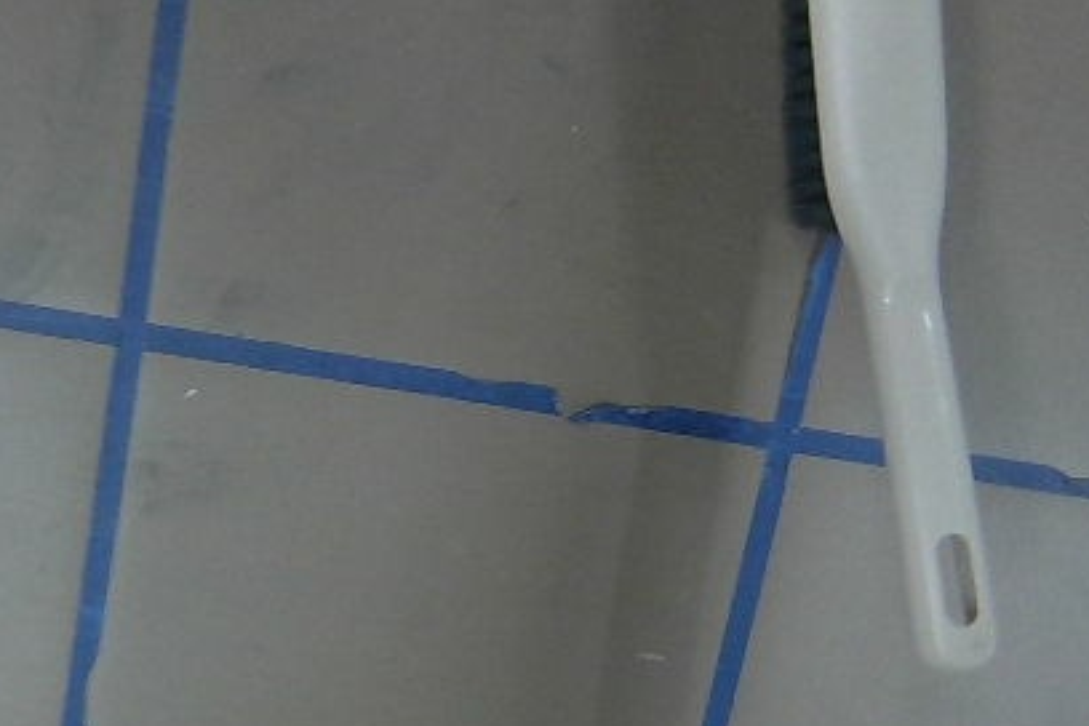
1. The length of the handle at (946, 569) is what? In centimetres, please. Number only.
11.9
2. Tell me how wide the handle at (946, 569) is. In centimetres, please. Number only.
2.3
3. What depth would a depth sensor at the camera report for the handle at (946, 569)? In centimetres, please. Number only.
38.8
